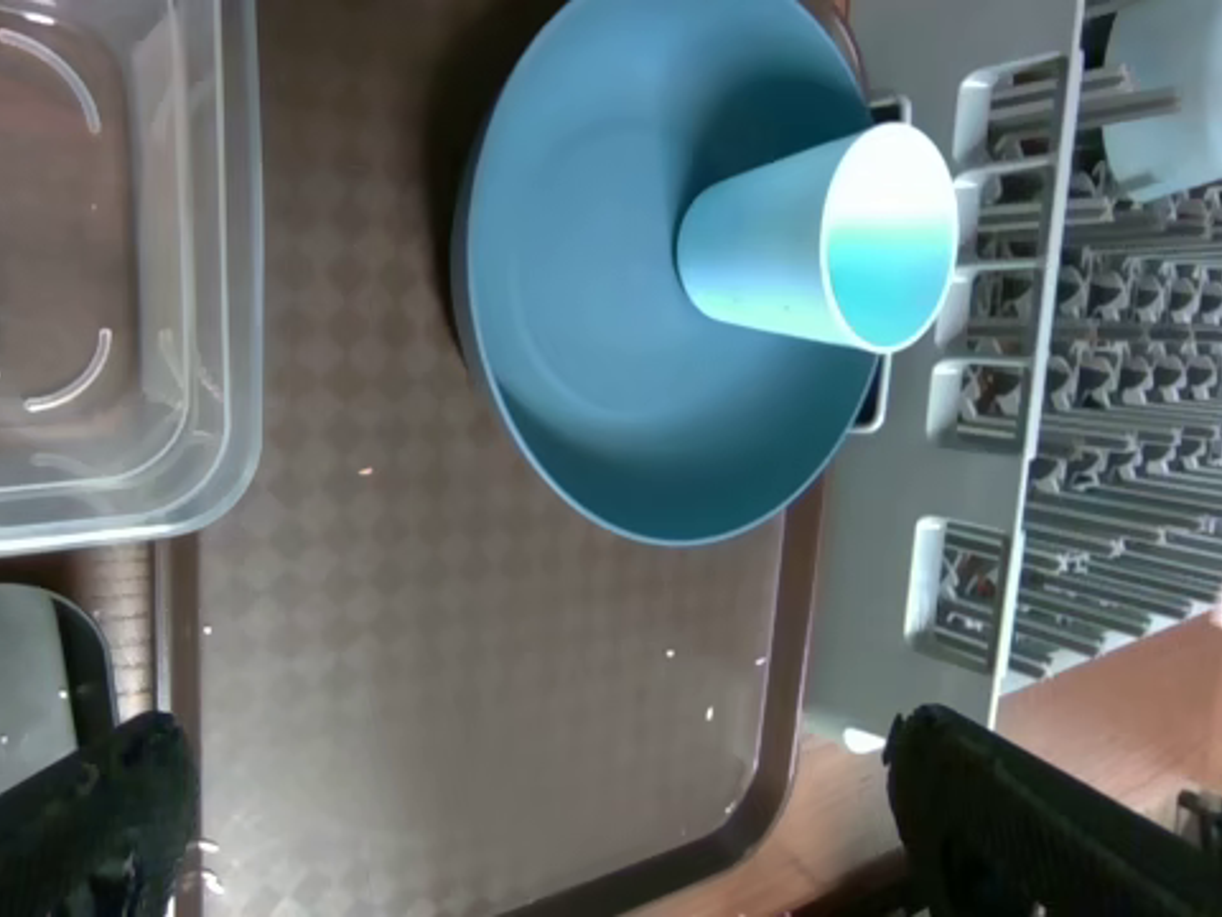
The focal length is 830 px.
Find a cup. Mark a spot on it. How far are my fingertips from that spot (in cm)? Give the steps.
Where the fingertips would meet: at (527, 753), depth ≈ 9.5 cm
Cup: at (821, 238), depth ≈ 26.5 cm
Ahead = object depth - fingertip depth = 26.5 - 9.5 = 17.0 cm
Right of the fingertips ≈ 9.3 cm
Down from the fingertips ≈ -10.5 cm
Straight-line distance = sqrt(ahead^2 + right^2 + down^2) = sqrt(17.0^2 + 9.3^2 + (-10.5)^2) = 22.0 cm
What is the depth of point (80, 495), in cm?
17.4
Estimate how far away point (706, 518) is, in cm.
32.1
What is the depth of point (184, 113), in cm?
18.2
